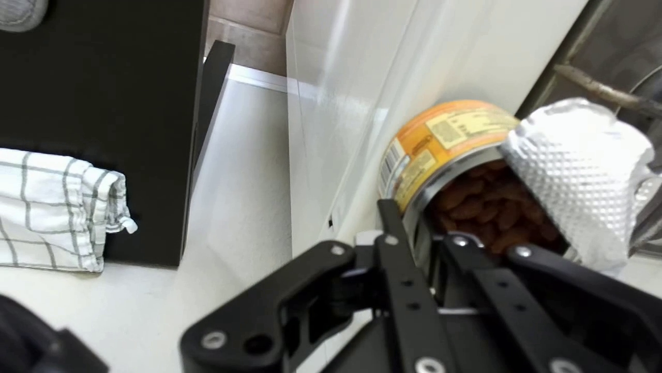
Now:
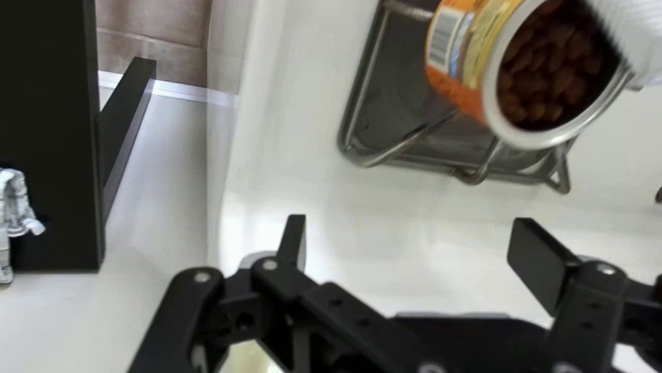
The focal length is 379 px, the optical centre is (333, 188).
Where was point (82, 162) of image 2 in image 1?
[178, 168]
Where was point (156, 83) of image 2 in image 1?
[233, 67]
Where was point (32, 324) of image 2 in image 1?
[118, 315]
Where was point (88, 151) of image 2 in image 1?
[185, 158]
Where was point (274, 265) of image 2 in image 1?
on the gripper
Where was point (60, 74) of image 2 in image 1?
[170, 86]
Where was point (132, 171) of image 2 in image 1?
[209, 162]
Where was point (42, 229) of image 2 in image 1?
[135, 228]
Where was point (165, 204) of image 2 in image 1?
[239, 200]
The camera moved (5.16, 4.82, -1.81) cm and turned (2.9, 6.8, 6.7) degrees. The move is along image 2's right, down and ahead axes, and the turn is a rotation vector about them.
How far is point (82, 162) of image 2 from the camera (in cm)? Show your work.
Match in image 1: (178, 168)
Lens distortion: small
Corrected for the turn = (178, 168) rotated by (-2.9, -6.8, -6.7) degrees = (122, 209)
Shift in y = 209 − 162 = 47 px
Pixels from centre = 209 − 188 = 21 px
Depth = (focal length × move down − pixels from centre × move ahead) / shift = (379 × 4.82 − 21 × (-1.81)) / 47 = (1826.78 − (-38.01)) / 47 = 1864.79 / 47 = 39.7 cm
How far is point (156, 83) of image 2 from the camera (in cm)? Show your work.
Match in image 1: (233, 67)
Lens distortion: small
Corrected for the turn = (233, 67) rotated by (-2.9, -6.8, -6.7) degrees = (172, 99)
Shift in x = 172 − 156 = 16 px
Pixels from centre = 172 − 333 = -161 px
Depth = (focal length × move right − pixels from centre × move ahead) / shift = (379 × 5.16 − (-161) × (-1.81)) / 16 = (1955.64 − 291.41) / 16 = 1664.23 / 16 = 104.0 cm
